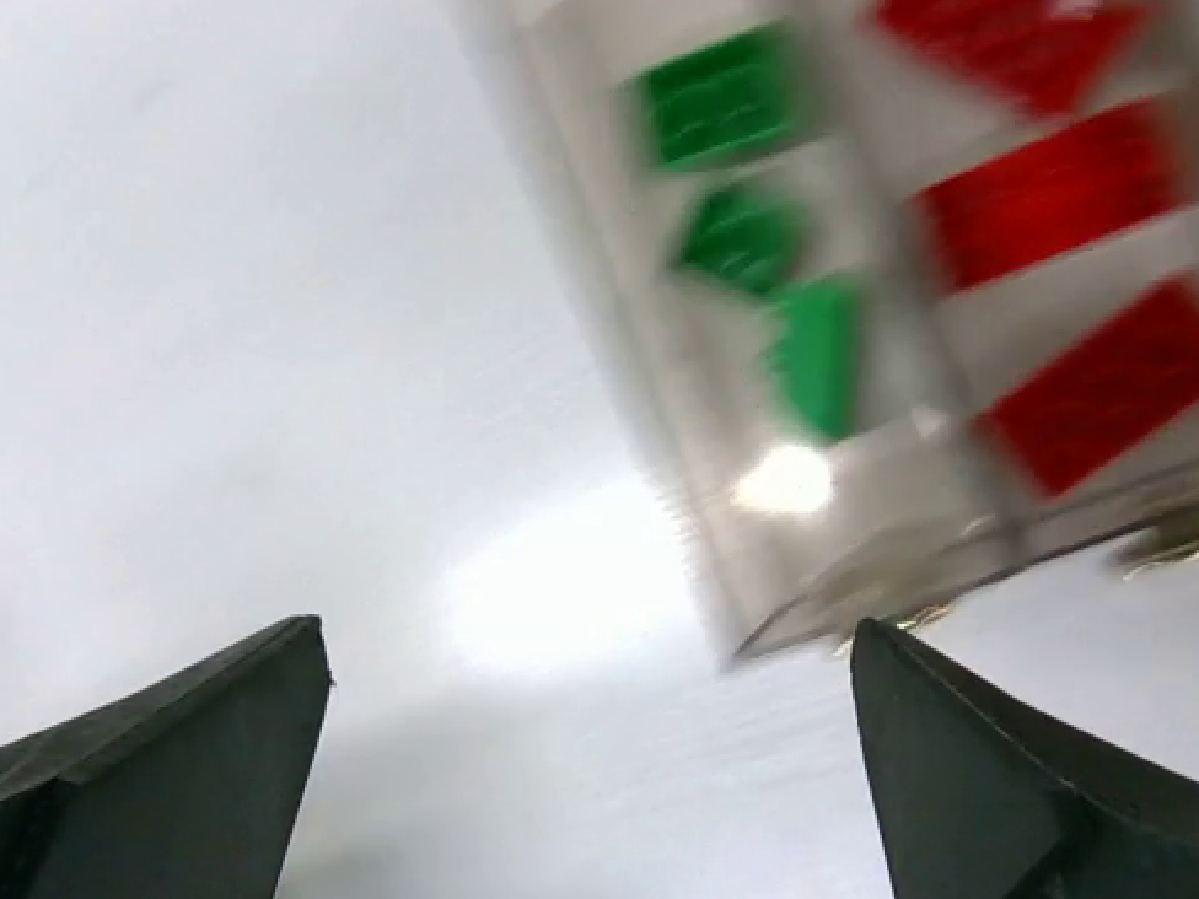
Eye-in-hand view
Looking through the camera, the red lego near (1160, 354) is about 26.4 centimetres away.
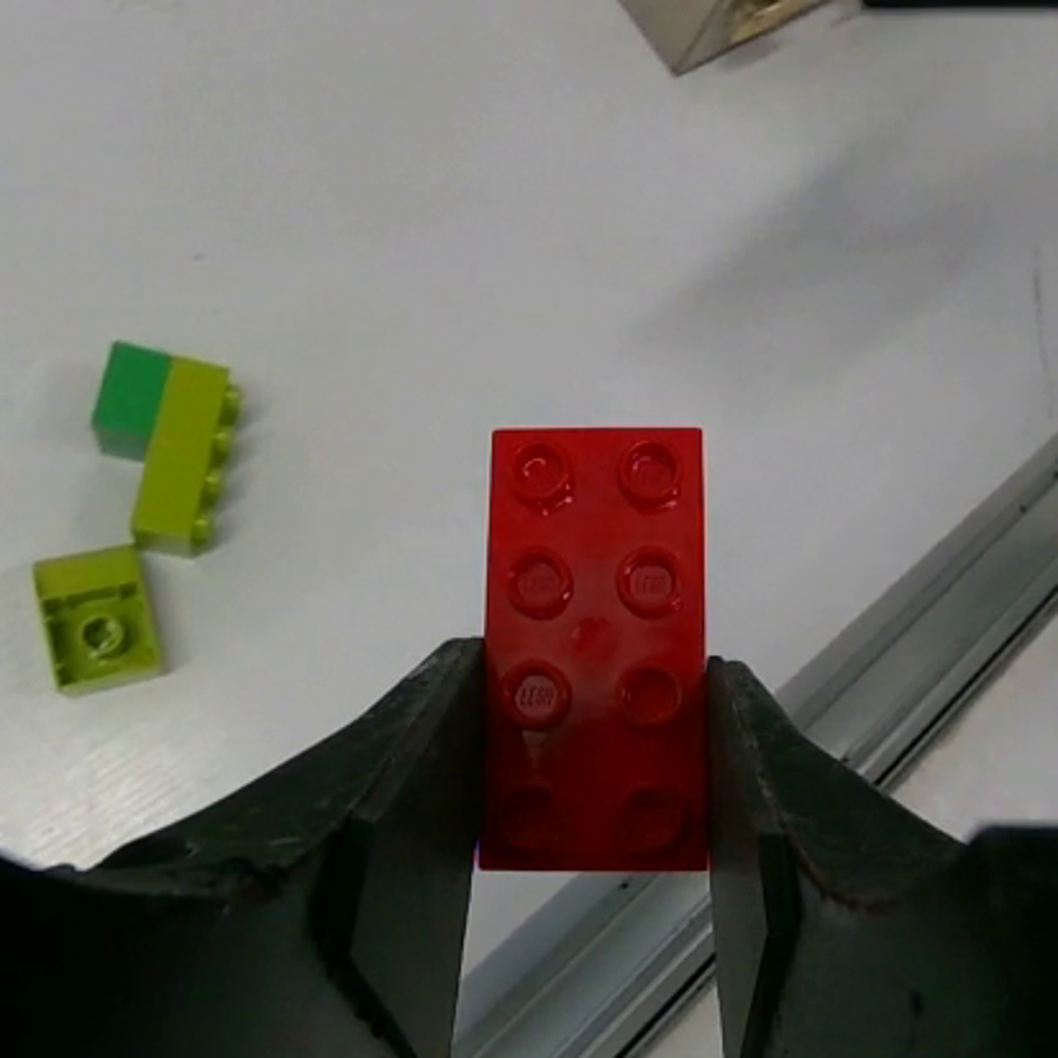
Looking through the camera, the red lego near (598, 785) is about 9.2 centimetres away.
